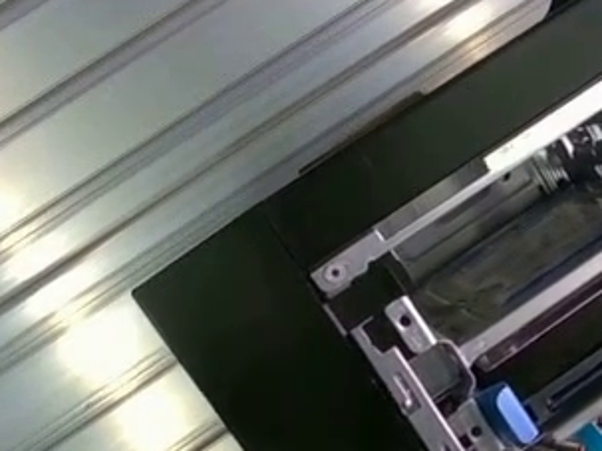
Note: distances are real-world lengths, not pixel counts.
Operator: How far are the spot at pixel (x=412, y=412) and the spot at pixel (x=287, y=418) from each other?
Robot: Around 1.2 inches.
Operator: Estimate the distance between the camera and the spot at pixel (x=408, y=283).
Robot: Around 7.6 inches.
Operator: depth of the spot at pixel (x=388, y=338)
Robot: Around 7.8 inches.
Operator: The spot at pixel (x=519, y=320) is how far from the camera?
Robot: Around 8.2 inches.
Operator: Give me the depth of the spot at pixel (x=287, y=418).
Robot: Around 7.3 inches.
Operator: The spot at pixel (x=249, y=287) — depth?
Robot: Around 7.3 inches.
